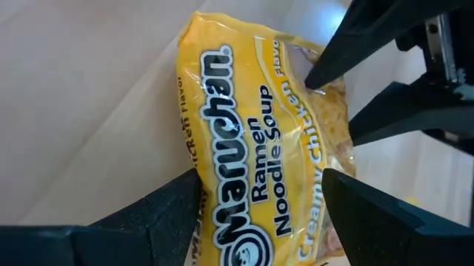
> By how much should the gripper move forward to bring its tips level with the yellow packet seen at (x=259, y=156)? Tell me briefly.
0.2 in or so.
